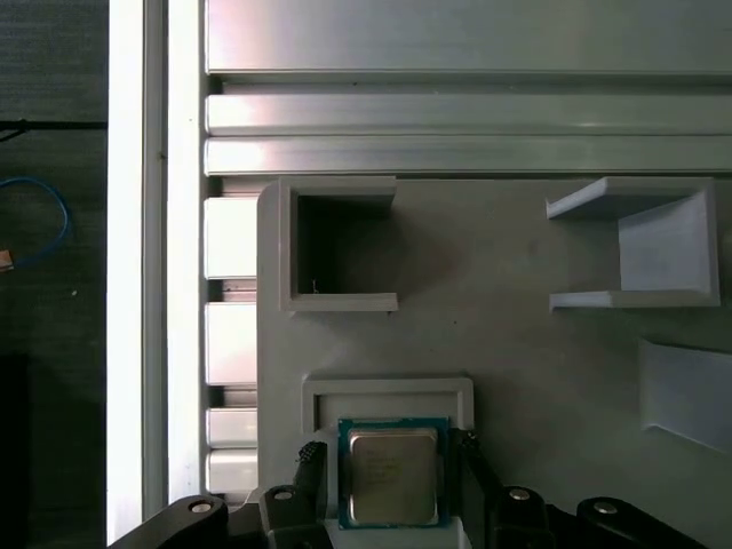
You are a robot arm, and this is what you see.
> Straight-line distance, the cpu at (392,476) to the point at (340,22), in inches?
6.7
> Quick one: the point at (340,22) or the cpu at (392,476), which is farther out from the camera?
point at (340,22)
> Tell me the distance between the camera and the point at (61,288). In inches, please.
40.2
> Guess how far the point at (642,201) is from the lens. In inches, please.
5.5
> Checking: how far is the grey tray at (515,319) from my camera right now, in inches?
6.6
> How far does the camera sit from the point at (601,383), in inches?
6.6
